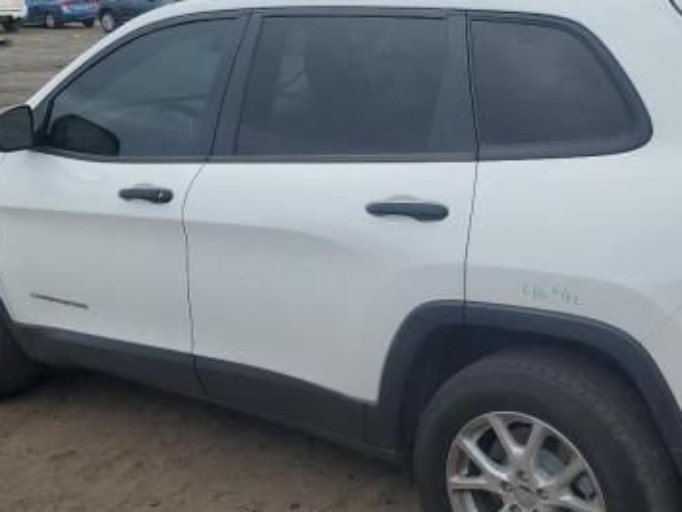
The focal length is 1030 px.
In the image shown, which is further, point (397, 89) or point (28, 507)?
point (28, 507)

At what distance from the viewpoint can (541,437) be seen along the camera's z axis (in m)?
2.80

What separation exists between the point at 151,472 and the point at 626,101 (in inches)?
96.2

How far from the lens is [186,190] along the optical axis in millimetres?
3660

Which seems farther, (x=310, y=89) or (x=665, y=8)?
(x=310, y=89)

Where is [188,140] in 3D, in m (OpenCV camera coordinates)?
(-0.54, -0.41, 3.76)

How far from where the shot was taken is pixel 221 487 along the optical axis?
13.0ft

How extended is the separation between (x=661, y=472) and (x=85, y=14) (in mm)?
35973

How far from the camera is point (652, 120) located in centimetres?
261

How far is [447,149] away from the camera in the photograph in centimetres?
302

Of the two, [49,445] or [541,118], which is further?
[49,445]

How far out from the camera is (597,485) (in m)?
2.68

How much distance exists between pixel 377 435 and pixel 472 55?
1225 millimetres

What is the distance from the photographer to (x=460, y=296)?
2887 millimetres

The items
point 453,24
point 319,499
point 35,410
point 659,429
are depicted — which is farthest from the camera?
point 35,410

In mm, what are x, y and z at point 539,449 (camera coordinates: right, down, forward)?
(558, 543, 2832)

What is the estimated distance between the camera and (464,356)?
3163 mm

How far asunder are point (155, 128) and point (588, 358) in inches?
76.1

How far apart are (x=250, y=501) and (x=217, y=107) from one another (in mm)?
1447

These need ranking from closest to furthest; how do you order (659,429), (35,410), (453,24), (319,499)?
(659,429), (453,24), (319,499), (35,410)

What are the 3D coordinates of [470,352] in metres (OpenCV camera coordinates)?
(0.40, 0.30, 3.14)

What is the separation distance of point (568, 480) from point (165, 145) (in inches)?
76.9

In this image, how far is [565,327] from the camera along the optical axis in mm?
2685
